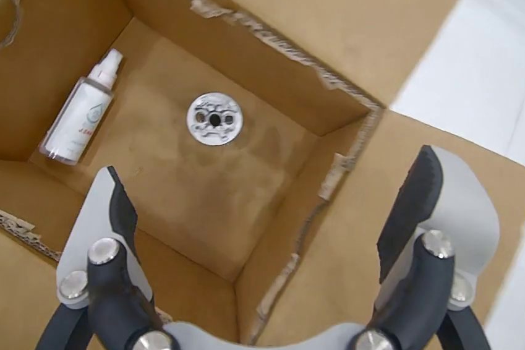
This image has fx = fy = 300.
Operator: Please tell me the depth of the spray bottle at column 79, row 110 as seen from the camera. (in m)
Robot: about 0.320 m
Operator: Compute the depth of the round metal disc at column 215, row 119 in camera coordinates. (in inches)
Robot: about 13.1 in
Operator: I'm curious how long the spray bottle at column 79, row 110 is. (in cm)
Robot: about 13.7 cm
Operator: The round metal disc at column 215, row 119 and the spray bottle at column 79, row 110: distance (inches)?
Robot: about 5.8 in
